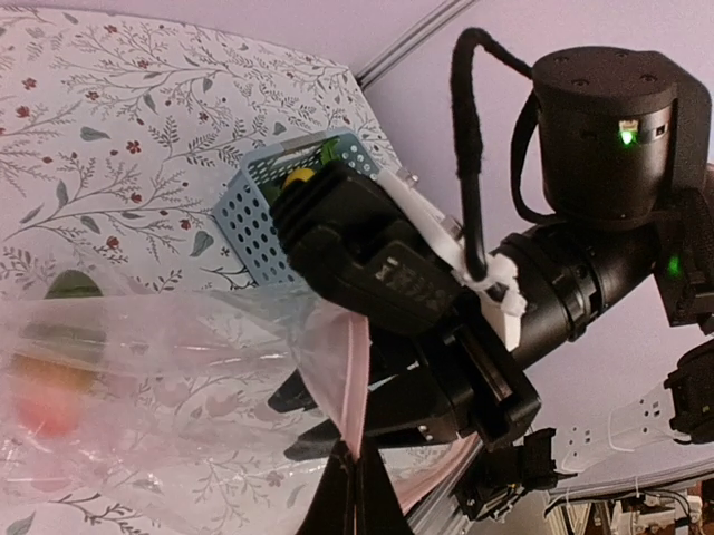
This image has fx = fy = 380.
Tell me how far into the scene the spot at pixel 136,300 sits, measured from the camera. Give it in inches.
Estimated at 10.9 inches.
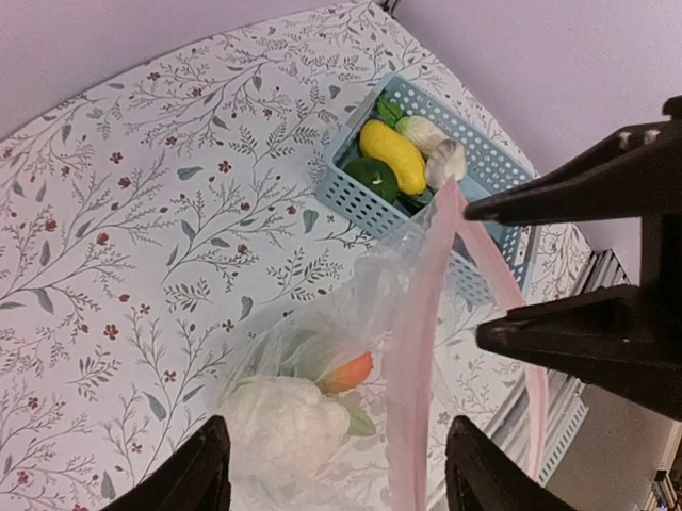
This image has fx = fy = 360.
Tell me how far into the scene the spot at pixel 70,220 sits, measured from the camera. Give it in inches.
Estimated at 13.5 inches.
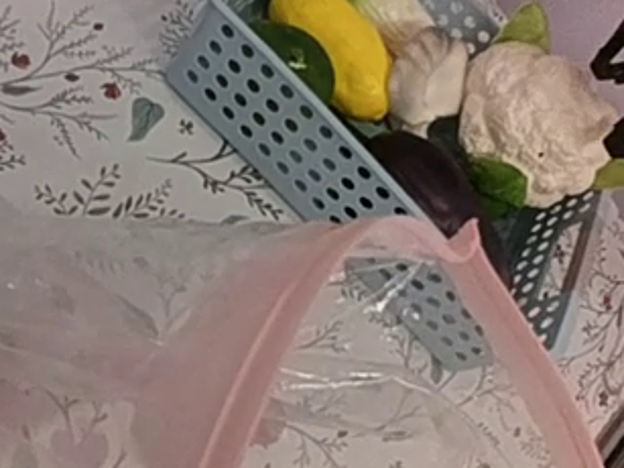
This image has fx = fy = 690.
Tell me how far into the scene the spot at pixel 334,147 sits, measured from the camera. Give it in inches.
Estimated at 14.4 inches.
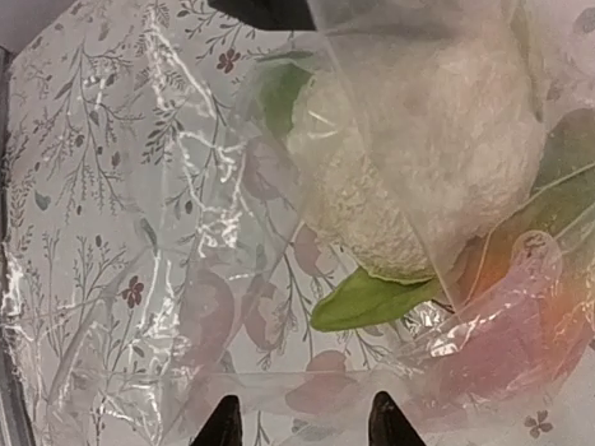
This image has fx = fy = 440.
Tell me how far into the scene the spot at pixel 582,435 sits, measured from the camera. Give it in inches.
Estimated at 5.8 inches.
